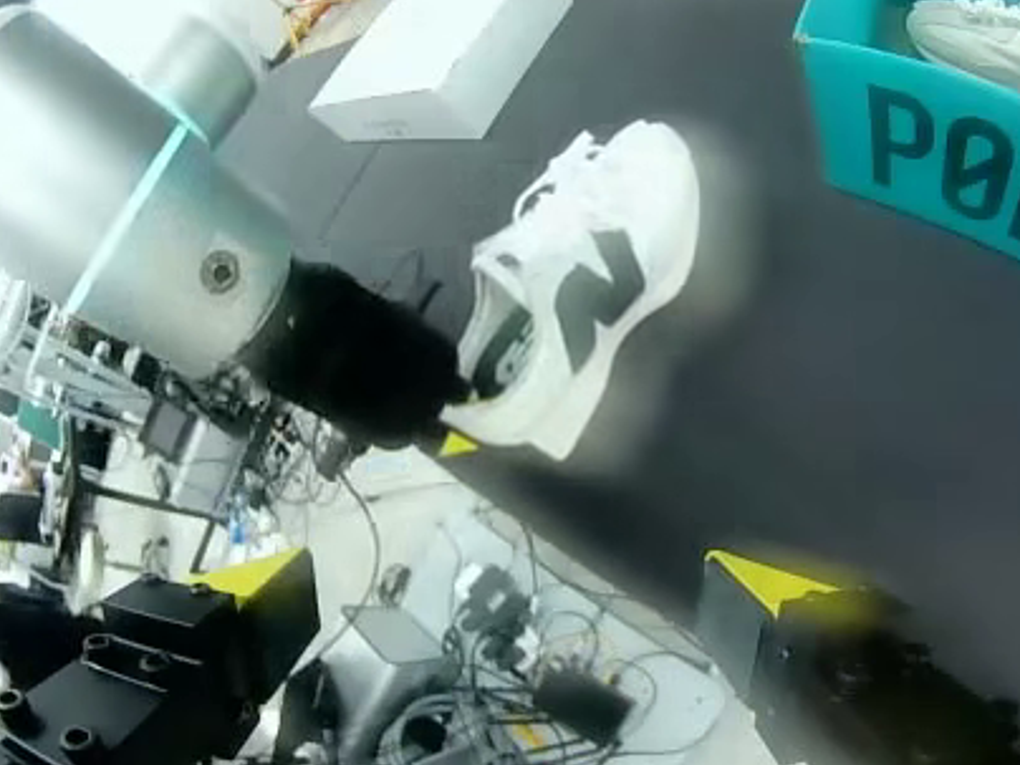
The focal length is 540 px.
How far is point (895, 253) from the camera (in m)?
0.328
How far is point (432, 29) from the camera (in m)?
0.645
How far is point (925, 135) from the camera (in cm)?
24.7
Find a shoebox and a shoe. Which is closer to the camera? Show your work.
Shoebox: at (450, 46), depth ≈ 59.1 cm
Shoe: at (592, 258), depth ≈ 34.7 cm
Comparison: 34.7 < 59.1
Closer: shoe
